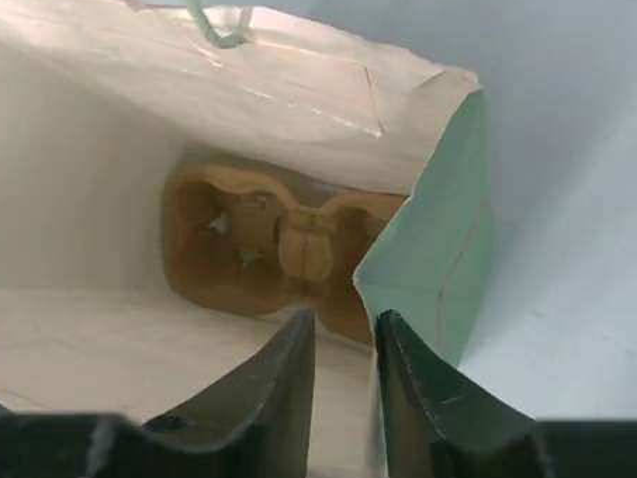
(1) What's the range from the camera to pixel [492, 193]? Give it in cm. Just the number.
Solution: 37.7
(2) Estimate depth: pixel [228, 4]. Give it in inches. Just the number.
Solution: 17.4
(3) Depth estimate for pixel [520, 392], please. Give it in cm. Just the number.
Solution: 37.8
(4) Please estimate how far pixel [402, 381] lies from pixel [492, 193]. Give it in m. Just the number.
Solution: 0.308
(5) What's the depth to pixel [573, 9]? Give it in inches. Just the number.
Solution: 13.9
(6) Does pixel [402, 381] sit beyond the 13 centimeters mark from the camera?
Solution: no
